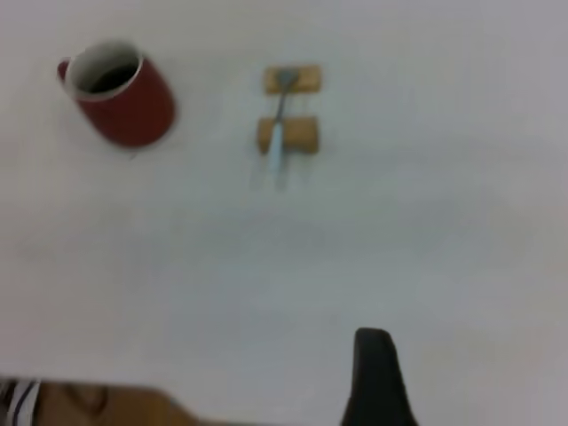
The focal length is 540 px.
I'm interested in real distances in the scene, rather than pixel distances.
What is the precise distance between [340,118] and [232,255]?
0.183 meters

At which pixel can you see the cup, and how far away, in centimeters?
(123, 103), 52.0 centimeters

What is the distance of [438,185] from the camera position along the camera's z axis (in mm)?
512

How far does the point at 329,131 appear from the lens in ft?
1.831

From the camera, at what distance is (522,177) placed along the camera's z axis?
503mm

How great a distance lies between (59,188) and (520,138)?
47.1 centimetres

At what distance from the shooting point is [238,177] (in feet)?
1.806

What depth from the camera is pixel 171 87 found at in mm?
616

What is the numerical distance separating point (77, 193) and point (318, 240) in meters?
0.261

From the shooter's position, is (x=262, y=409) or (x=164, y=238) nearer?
(x=262, y=409)

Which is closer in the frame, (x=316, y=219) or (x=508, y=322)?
(x=508, y=322)

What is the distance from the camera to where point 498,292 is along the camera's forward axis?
46.1 cm

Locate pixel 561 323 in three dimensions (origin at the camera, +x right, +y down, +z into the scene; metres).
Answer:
(0.229, 0.086, 0.442)

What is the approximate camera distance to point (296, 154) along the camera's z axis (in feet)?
1.809

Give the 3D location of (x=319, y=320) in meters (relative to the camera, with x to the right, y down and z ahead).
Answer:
(0.035, 0.091, 0.473)

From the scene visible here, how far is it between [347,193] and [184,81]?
0.781 ft

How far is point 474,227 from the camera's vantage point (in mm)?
489

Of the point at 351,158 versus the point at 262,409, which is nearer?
the point at 262,409
